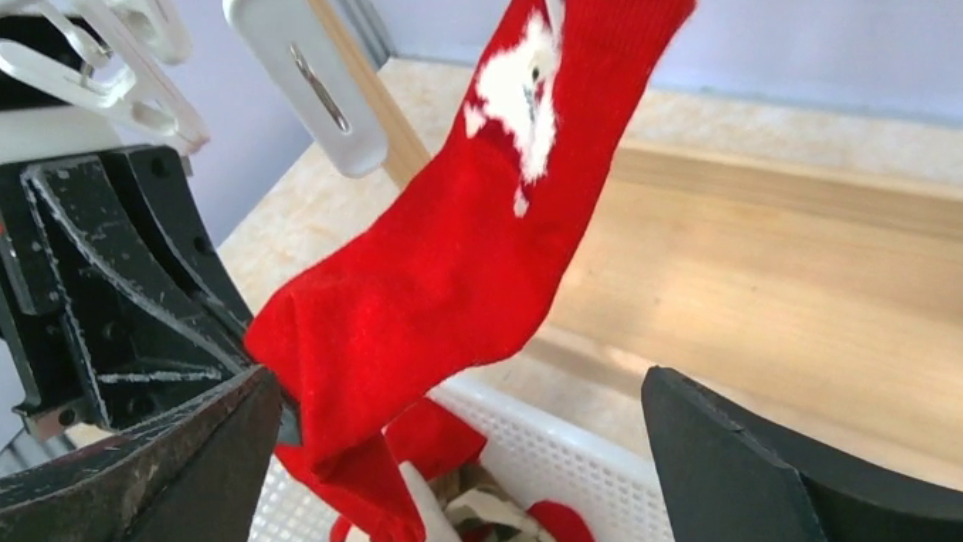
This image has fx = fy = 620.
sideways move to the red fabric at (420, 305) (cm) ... left 1.4
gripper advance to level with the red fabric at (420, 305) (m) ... 0.037
